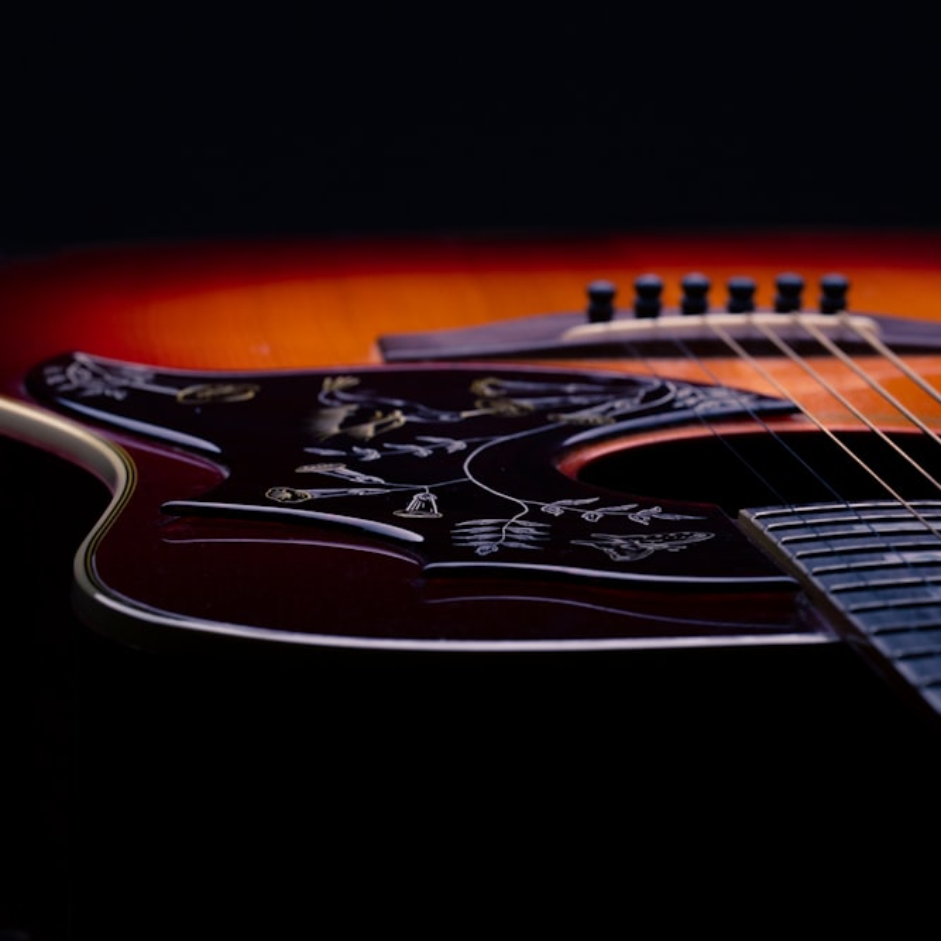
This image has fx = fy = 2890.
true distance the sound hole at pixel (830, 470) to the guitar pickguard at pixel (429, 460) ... 9 centimeters.
